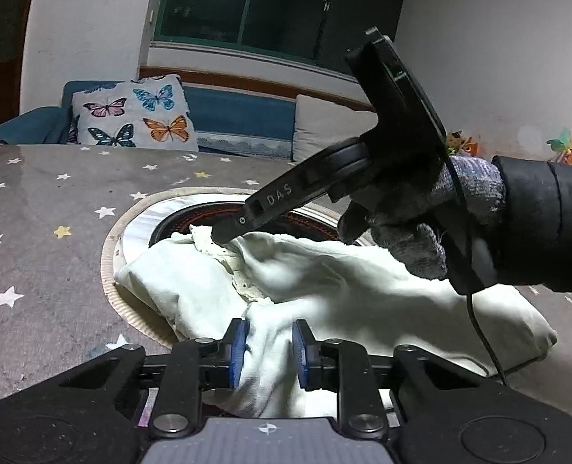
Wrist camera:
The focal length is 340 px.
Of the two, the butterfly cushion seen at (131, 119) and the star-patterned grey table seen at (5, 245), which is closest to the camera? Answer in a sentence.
Measured from the camera, the closer of the butterfly cushion seen at (131, 119) and the star-patterned grey table seen at (5, 245) is the star-patterned grey table.
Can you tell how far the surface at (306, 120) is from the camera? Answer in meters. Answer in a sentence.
In this image, the depth of the surface at (306, 120) is roughly 1.875 meters.
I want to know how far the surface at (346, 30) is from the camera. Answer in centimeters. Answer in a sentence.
The surface at (346, 30) sits 255.5 centimeters from the camera.
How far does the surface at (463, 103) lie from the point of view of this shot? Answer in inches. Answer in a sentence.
The surface at (463, 103) is at a depth of 77.8 inches.
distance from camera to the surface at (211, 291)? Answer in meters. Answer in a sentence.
In camera coordinates, the surface at (211, 291) has a depth of 0.205 meters.
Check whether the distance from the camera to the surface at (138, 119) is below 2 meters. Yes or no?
Yes
